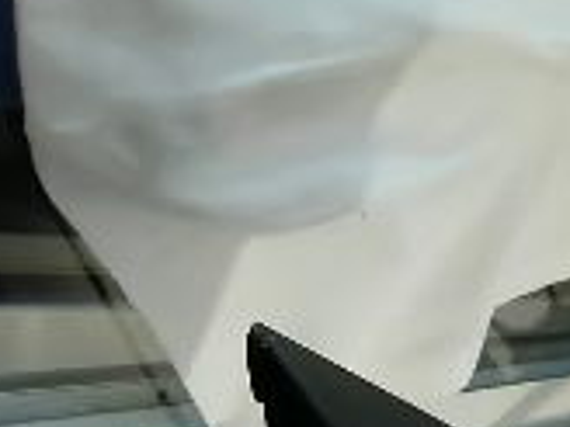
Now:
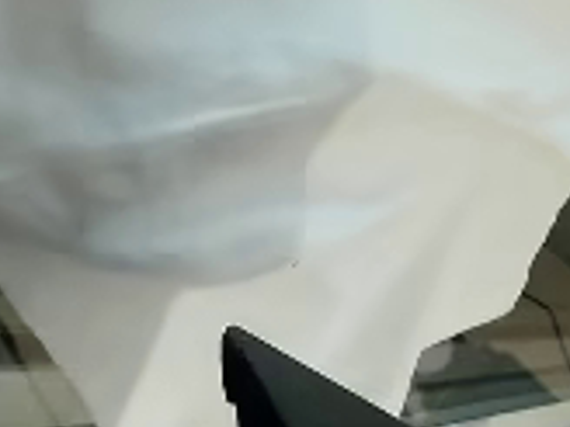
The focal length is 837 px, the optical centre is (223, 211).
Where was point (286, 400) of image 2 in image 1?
on the gripper
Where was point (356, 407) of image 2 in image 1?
on the gripper
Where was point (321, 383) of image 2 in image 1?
on the gripper
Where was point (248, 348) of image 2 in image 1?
on the gripper
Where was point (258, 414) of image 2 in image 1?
on the gripper
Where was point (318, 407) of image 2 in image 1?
on the gripper
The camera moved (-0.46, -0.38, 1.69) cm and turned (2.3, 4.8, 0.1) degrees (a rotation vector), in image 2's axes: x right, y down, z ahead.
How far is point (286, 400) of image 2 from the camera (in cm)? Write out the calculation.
In image 1: it moves with the camera, so can't triangulate
Depth ≈ 12.7 cm
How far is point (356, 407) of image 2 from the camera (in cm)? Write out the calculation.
In image 1: it moves with the camera, so can't triangulate
Depth ≈ 12.4 cm
